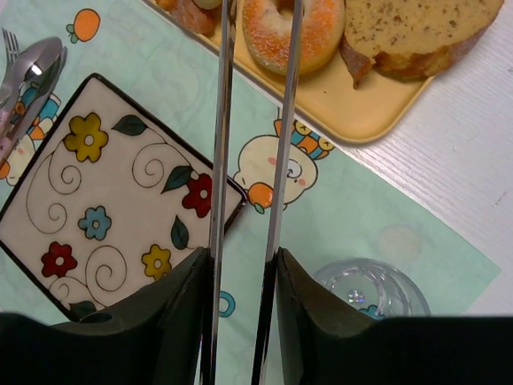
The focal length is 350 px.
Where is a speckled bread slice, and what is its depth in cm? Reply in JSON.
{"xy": [409, 39], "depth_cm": 25.6}
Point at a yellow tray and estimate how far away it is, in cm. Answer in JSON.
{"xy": [348, 115], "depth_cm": 29.6}
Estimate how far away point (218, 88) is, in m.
0.32
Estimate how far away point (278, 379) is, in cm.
31.2
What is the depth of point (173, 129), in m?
0.34
